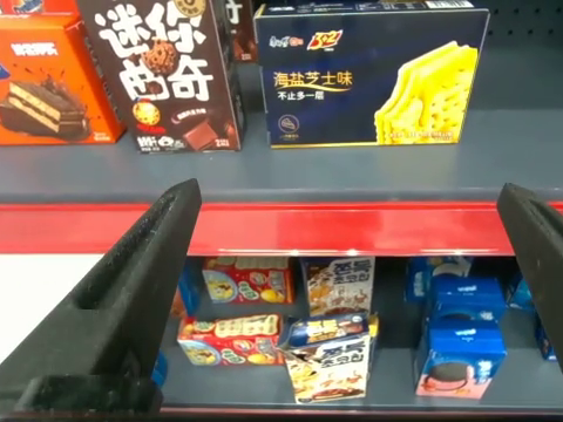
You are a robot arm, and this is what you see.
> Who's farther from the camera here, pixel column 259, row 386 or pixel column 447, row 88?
pixel column 259, row 386
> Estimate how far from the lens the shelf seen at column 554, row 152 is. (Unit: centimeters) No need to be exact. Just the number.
31
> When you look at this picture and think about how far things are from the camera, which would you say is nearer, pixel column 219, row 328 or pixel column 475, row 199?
pixel column 475, row 199
